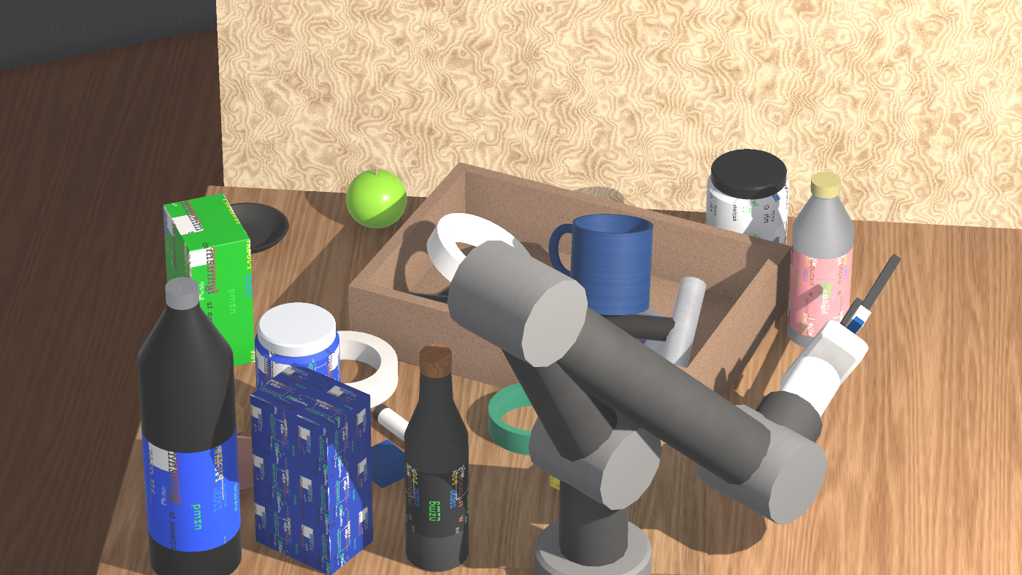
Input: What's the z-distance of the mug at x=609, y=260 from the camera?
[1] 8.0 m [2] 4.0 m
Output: [2]
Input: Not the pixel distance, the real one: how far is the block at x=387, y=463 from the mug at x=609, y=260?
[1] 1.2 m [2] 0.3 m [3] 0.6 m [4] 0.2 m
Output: [2]
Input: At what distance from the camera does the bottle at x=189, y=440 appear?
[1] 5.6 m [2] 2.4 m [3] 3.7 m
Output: [3]
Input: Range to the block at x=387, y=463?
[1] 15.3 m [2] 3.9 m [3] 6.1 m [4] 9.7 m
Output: [2]
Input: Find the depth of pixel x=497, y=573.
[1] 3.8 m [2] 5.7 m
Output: [1]
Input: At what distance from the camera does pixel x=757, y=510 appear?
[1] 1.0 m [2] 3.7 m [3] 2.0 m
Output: [2]
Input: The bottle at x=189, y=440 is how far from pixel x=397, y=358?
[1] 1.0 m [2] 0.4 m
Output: [2]
